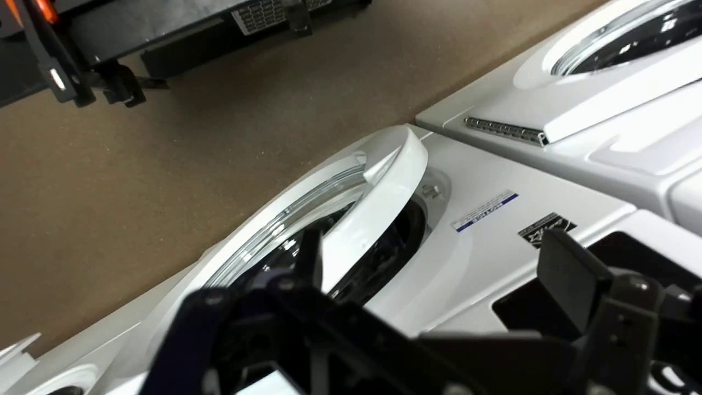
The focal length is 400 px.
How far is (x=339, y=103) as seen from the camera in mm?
1131

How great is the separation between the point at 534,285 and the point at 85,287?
122.8 centimetres

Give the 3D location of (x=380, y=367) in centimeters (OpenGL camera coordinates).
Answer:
(0.5, -3.3, -7.8)

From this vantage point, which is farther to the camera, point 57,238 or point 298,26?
point 57,238

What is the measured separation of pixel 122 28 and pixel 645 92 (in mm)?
526

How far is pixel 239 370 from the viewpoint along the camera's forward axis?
0.11 m

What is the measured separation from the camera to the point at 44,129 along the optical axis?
3.302ft

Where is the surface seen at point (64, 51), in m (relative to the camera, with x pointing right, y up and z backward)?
(-0.236, 0.121, -0.329)

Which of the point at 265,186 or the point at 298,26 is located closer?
the point at 298,26

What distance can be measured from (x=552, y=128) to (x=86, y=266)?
119.5 cm

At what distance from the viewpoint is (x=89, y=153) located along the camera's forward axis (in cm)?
103.6

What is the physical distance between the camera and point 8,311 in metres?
1.12

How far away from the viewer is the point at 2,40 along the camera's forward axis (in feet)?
1.14

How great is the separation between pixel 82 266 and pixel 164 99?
0.52 metres

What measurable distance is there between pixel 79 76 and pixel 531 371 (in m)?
0.39

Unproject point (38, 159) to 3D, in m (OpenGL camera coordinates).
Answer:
(-0.803, 0.101, -1.024)

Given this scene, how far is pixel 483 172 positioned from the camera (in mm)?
540

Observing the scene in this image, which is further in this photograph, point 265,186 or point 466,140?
point 265,186

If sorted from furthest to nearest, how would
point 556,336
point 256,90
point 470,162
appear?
point 256,90
point 470,162
point 556,336

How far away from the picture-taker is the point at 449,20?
3.769 ft

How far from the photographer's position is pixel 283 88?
1.07 metres

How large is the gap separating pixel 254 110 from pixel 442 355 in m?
1.05

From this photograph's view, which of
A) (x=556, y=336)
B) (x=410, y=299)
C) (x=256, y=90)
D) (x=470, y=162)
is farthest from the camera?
(x=256, y=90)
